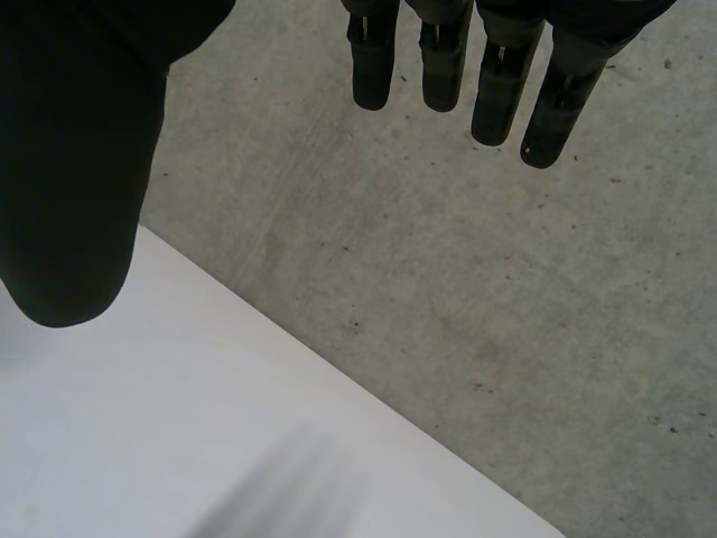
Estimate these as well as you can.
Quick one: pixel x=223, y=30 nearer the lens than pixel x=46, y=342?
no
Depth estimate for pixel x=221, y=503, please. (Unit: centimetres) Number only.
34.9
Pixel x=663, y=342 is it farther from camera than pixel x=297, y=435?
yes
What's the depth to pixel x=67, y=362? (Unit: centimetres) Number only.
39.1
